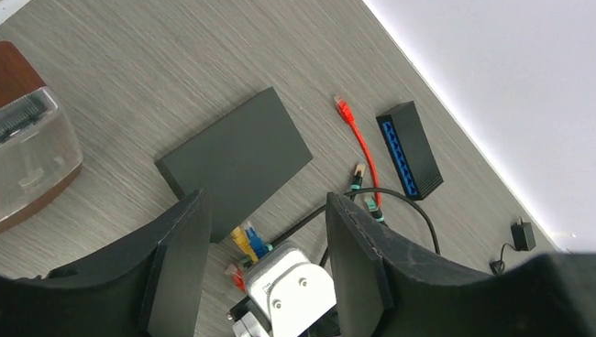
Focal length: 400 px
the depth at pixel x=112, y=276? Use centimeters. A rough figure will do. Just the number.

7

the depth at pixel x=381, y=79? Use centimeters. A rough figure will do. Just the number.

62

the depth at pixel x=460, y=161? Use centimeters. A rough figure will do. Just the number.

73

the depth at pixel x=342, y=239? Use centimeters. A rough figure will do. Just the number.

11

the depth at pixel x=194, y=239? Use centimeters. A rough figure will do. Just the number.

12

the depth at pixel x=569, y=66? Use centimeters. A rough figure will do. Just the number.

58

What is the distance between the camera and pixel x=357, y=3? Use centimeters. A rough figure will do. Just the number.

60

